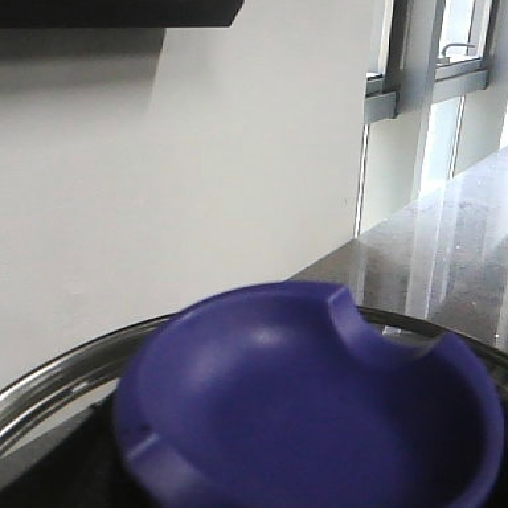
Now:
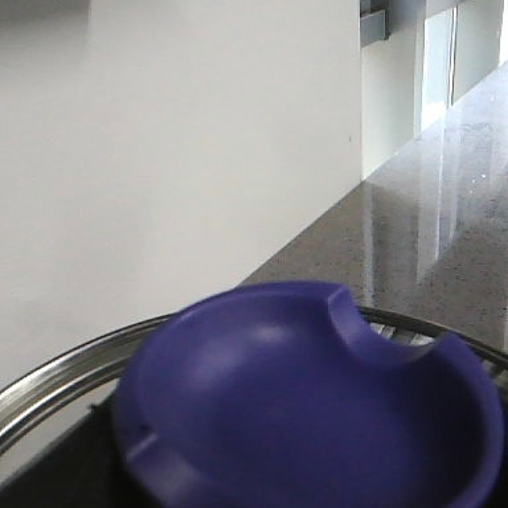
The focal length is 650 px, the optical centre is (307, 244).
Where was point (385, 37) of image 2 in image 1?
[393, 116]
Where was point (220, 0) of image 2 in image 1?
[252, 78]
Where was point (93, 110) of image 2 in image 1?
[145, 151]
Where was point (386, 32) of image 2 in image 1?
[395, 112]
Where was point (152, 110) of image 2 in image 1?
[188, 156]
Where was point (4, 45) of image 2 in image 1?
[92, 98]
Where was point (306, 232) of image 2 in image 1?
[298, 273]
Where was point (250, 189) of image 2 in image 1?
[256, 230]
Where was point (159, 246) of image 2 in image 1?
[177, 264]
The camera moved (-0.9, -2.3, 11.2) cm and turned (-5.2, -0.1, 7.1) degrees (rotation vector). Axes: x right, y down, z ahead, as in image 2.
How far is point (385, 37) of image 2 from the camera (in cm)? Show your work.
Same point in image 1: (393, 116)
Lens distortion: small
Corrected for the turn = (393, 116) rotated by (5.2, 0.1, -7.1) degrees = (376, 43)
Parallax in x = 376 - 385 = -9 px, too small to triangulate
Depth by eye ≈ 154.7 cm
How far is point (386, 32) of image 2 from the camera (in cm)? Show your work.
Same point in image 1: (395, 112)
Lens distortion: small
Corrected for the turn = (395, 112) rotated by (5.2, 0.1, -7.1) degrees = (377, 39)
Parallax in x = 377 - 386 = -9 px, too small to triangulate
Depth by eye ≈ 154.2 cm
